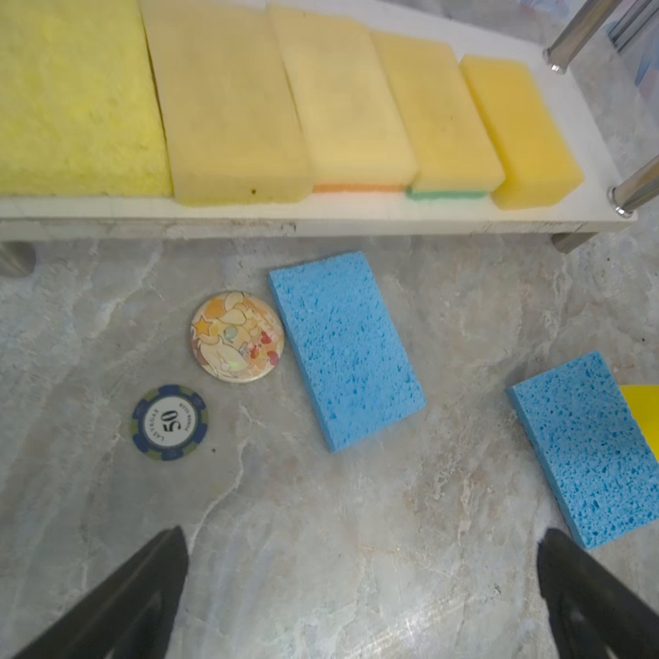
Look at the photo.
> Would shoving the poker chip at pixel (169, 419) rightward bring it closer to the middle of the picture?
yes
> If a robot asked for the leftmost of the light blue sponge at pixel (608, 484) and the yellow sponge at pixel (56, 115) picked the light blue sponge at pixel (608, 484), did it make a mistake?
yes
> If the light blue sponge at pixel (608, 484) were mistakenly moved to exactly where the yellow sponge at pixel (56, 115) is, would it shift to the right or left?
left
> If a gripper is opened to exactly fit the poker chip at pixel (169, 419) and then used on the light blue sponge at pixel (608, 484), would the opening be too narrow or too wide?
too narrow
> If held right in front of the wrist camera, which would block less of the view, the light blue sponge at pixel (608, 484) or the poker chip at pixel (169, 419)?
the poker chip
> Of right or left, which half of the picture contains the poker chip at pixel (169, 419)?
left
